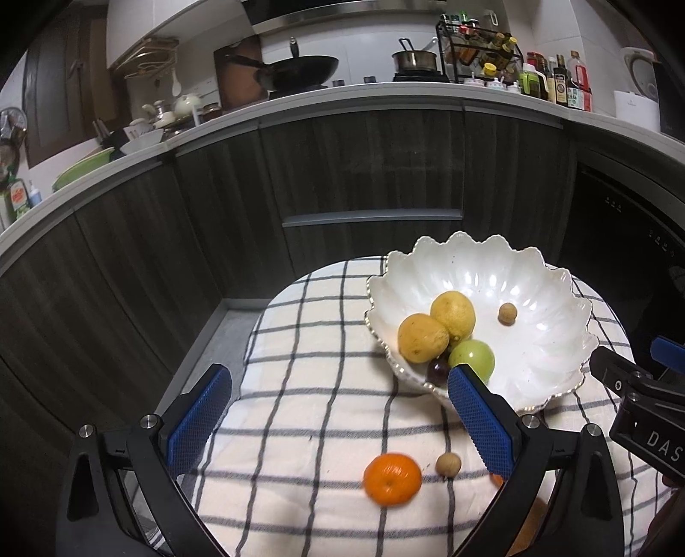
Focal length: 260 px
Less than 350 millimeters between the lens and the spot at [465, 324]?
=> Yes
Less than 300 millimeters between the lens and the spot at [507, 172]?
=> No
Less than 600 millimeters between the lens and the spot at [356, 410]?
=> Yes
Less than 67 millimeters between the lens and the spot at [418, 477]?
=> No
Less than 600 millimeters between the lens and the spot at [222, 83]?
=> No
Less than 3000 millimeters between the lens and the spot at [240, 346]?
=> Yes
Give an estimate of the distance between the spot at [240, 346] and the spot at [507, 172]. No need to be exact.
=> 1146 millimeters
